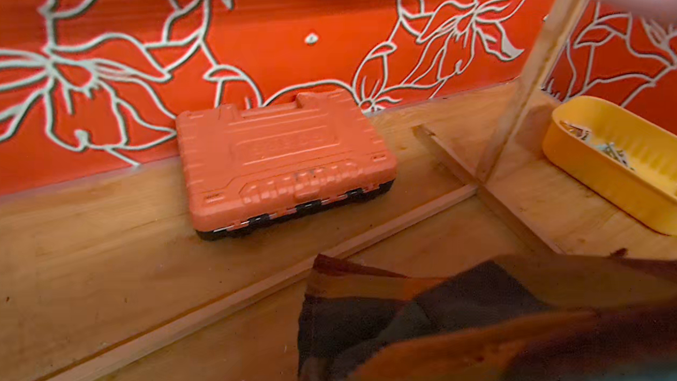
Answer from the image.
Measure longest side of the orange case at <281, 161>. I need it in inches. It measures roughly 10 inches.
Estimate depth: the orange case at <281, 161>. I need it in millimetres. Roughly 457 millimetres from the viewpoint.
